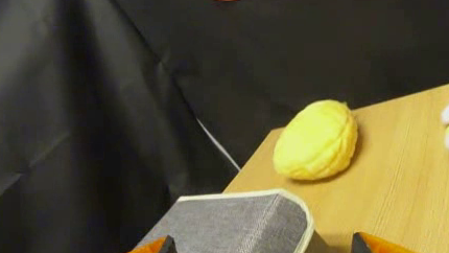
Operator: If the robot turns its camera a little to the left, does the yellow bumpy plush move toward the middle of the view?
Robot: no
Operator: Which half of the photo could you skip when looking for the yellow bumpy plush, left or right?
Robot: left
